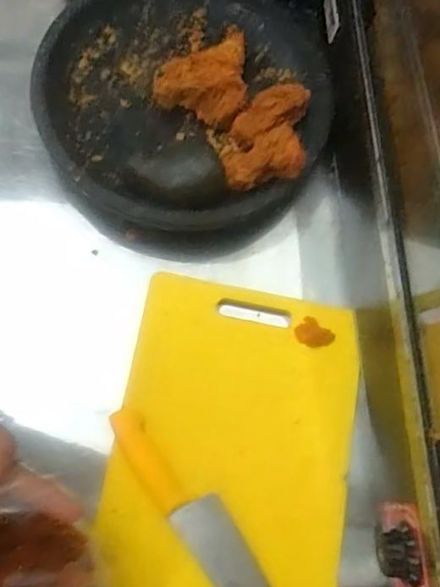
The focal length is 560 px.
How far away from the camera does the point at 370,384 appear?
666 millimetres

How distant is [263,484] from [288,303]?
0.201m

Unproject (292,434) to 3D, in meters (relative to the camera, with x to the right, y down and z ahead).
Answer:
(0.074, 0.154, 0.608)

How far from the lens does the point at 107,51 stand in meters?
0.717

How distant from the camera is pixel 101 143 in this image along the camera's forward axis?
2.187ft

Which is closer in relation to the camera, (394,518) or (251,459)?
(394,518)

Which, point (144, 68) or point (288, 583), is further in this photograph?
point (144, 68)

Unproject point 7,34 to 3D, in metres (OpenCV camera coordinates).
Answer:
(-0.340, -0.404, 0.878)

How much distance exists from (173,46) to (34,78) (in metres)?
0.184

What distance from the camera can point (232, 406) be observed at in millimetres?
623

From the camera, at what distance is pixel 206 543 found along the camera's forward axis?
0.537 metres

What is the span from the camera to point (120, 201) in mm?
633

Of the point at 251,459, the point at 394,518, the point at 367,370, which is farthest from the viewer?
the point at 367,370

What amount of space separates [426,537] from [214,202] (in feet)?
1.257

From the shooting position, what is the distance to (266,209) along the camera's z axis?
2.093 ft

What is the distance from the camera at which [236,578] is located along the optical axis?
20.76 inches

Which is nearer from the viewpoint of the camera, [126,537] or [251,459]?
[126,537]

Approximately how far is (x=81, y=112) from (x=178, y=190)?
0.164m

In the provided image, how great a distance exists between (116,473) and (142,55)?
1.672 ft

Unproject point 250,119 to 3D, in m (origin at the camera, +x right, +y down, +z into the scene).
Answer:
(0.030, -0.204, 0.690)

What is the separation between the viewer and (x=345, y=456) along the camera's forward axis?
0.602m

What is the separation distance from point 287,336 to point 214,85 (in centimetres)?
32.1

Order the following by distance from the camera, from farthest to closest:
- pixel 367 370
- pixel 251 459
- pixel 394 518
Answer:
pixel 367 370 → pixel 251 459 → pixel 394 518
